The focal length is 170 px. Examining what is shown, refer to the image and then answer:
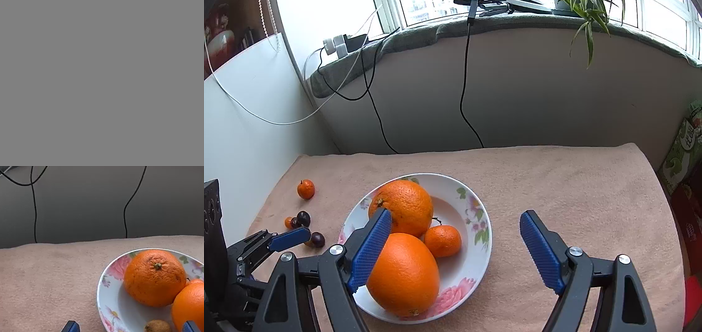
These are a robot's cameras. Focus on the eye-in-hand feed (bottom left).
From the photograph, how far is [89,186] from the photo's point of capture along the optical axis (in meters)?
0.388

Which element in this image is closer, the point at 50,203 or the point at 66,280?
the point at 66,280

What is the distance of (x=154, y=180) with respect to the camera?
15.87 inches

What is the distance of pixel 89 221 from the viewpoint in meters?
0.440

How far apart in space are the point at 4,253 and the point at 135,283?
0.242 meters

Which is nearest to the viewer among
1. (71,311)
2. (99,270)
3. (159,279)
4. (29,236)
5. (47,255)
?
(159,279)

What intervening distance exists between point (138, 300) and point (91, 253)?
12.8cm

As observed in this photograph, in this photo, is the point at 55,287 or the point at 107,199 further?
the point at 107,199

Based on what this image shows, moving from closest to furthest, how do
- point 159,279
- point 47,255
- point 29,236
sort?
point 159,279, point 47,255, point 29,236

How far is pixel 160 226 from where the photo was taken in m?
0.488

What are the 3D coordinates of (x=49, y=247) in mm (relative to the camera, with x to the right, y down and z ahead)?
(-92, -5, 292)

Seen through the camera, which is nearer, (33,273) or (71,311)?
(71,311)

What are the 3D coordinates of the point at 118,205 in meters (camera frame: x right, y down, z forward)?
(0.040, -0.111, 0.429)

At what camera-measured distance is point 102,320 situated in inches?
6.02

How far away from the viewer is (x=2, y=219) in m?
0.389

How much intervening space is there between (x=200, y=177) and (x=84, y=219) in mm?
350

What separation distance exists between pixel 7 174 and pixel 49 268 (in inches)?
10.42

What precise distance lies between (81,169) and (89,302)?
0.968ft

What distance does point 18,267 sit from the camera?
24.9cm

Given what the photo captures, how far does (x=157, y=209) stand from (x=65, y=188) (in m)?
0.250

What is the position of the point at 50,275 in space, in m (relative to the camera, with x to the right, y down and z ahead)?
(-0.076, 0.036, 0.240)

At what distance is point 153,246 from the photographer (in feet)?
1.010

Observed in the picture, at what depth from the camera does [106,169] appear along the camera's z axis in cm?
37.1
